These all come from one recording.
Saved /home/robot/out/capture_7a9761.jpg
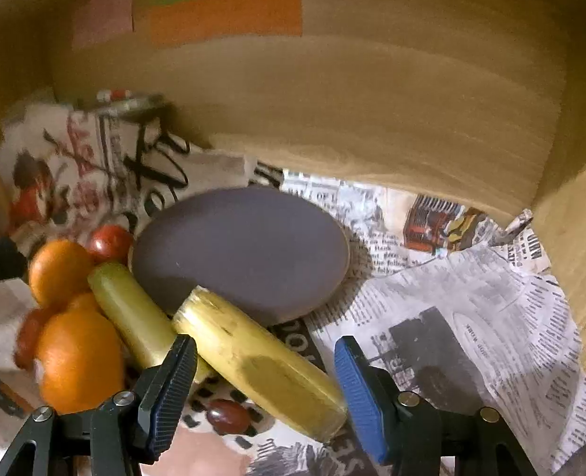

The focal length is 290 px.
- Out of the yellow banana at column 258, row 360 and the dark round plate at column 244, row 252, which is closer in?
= yellow banana
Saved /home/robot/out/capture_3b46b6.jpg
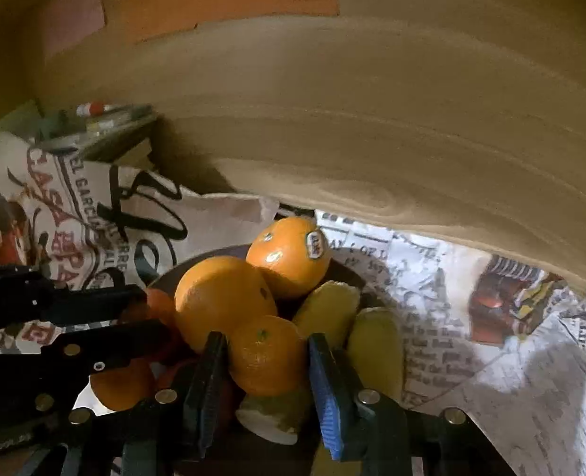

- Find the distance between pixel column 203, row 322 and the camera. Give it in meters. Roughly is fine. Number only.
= 0.14
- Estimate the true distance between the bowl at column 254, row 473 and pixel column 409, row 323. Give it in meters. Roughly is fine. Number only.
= 0.16
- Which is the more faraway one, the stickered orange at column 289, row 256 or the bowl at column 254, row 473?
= stickered orange
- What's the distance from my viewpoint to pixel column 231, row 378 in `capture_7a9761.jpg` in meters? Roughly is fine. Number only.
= 0.14
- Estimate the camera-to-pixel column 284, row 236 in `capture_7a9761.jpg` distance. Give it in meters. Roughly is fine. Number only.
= 0.28
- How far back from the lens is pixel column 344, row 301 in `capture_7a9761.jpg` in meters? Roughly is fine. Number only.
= 0.23
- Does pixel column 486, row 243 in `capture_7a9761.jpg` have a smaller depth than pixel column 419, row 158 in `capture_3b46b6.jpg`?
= no
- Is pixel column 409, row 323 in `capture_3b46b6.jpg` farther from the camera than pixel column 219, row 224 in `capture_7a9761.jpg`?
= no
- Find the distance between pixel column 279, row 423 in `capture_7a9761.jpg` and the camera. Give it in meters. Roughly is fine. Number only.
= 0.15
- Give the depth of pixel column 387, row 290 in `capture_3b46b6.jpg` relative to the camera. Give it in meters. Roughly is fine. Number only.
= 0.24
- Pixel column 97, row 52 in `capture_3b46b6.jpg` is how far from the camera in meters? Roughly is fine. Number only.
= 0.22
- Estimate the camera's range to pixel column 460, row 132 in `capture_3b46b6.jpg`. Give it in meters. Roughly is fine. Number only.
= 0.18
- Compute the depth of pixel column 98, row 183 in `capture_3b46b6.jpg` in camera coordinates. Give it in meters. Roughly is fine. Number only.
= 0.20
